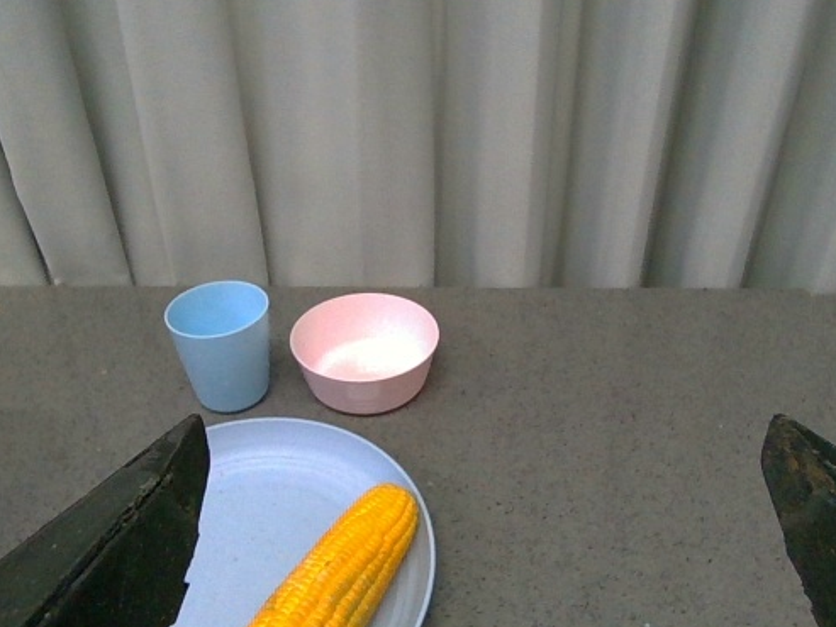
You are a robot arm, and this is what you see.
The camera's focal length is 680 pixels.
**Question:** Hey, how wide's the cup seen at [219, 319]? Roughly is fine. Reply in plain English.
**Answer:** Side to side, the width of the cup seen at [219, 319] is about 7 centimetres.

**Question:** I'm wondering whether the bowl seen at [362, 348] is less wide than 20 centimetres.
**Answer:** Yes.

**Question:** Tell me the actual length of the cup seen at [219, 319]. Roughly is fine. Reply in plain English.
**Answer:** Taking its longest dimension, the cup seen at [219, 319] measures about 10 centimetres.

